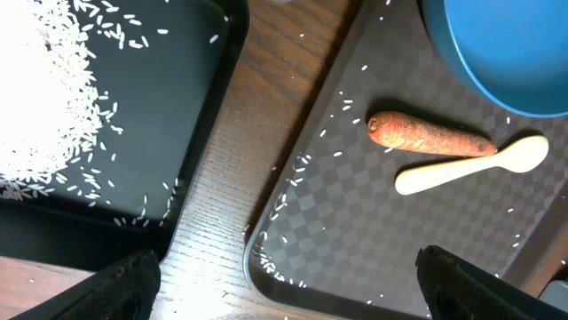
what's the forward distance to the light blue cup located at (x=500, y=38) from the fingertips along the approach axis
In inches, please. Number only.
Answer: 7.0
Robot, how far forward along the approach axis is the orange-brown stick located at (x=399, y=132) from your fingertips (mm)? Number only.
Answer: 121
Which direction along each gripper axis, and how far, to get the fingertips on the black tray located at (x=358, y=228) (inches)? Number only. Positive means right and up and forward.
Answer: (2.5, -3.6, 5.1)
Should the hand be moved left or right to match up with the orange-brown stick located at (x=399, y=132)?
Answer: right
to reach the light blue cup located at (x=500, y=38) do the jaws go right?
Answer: yes
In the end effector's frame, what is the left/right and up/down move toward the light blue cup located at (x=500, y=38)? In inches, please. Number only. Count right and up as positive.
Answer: (6.7, 2.3)
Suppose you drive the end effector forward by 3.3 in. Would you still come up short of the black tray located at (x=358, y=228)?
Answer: yes
